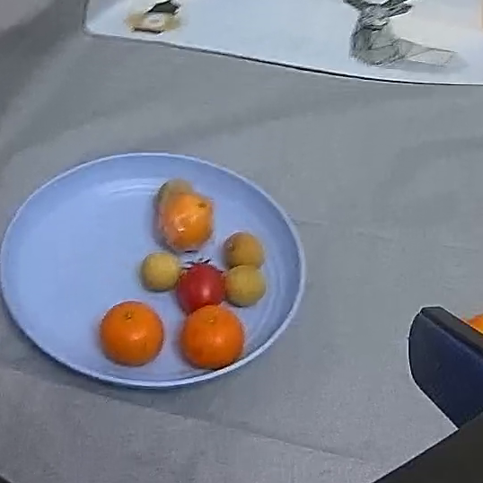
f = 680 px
Which would turn out longer in real life, the orange at (132,330) or the light blue plate at (76,241)?
the light blue plate

Is the red tomato at (201,282) found to the left or right of the light blue plate at (76,241) in this wrist-cam image?
right

Which direction in the image, down or up, should the light blue plate at (76,241) be moved toward the orange at (132,330)?
down

